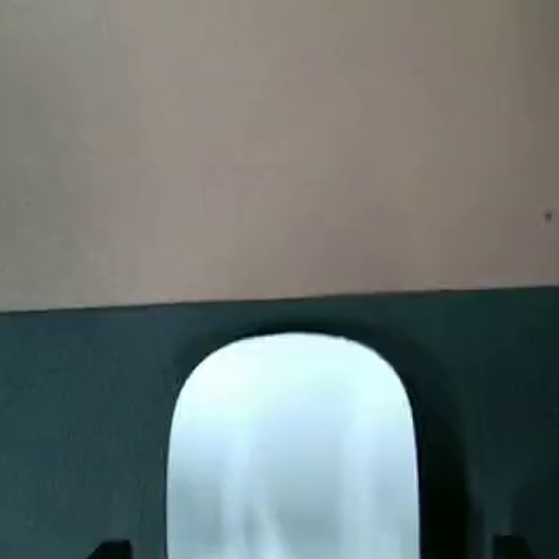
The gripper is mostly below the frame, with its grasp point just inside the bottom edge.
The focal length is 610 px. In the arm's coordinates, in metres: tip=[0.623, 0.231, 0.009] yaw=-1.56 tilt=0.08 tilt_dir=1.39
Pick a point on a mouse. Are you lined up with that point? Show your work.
Mouse: at (292, 485)
Spot straight below the gripper: (318, 543)
Error right in the image ~ -0.004 m
Error up in the image ~ 0.020 m
Image right, in the arm's axes = (cos(yaw), sin(yaw)) = (cos(-1.56), sin(-1.56)) = (0.011, -1.000)
Image up, in the arm's axes = (-sin(yaw), cos(yaw)) = (1.000, 0.011)
Move = error right * image right + error up * image up = -0.004 * (0.011, -1.000) + 0.020 * (1.000, 0.011) = (0.020, 0.004) m
New position = tip + move = (0.623, 0.231) + (0.020, 0.004) = (0.643, 0.235) m
Length of the move = sqrt(0.020**2 + 0.004**2) = 0.02040 m
Lined up (within 0.02 m)? 0.02040 >= 0.02, so no
